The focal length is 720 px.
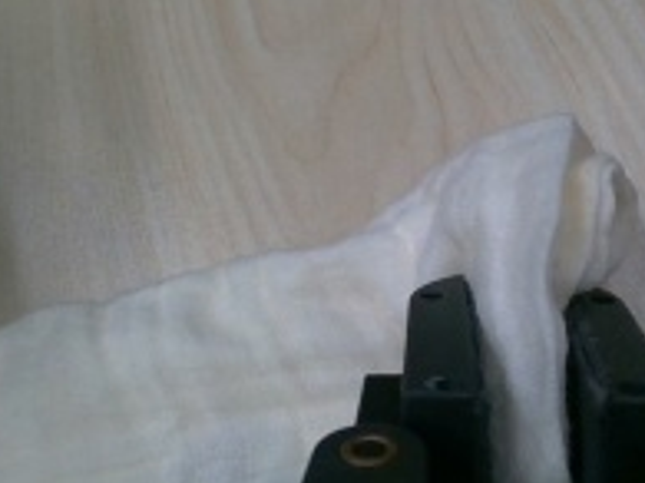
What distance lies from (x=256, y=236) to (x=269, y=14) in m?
0.056

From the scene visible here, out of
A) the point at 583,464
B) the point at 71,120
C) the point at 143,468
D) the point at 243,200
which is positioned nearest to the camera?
the point at 583,464

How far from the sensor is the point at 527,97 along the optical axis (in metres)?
0.137

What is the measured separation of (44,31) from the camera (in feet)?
0.590

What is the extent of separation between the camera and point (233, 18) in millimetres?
167

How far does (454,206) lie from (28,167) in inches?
3.93

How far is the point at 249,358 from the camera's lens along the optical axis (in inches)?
4.08

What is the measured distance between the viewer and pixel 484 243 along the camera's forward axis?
0.300 feet

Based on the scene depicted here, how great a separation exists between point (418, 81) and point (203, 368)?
0.074 meters

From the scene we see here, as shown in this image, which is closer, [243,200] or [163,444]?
[163,444]

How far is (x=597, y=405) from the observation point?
0.069 m

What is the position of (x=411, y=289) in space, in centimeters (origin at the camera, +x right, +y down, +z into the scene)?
(1.3, 0.7, 10.2)

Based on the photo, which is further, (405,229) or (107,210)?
(107,210)

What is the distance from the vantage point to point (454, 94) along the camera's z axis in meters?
0.142

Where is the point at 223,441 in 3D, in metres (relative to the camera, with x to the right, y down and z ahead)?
(-0.013, 0.027, 0.097)

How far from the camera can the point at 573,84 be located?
0.136m

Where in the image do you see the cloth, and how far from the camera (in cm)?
(150, 418), 10.1 cm

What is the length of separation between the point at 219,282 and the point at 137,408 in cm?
2.3
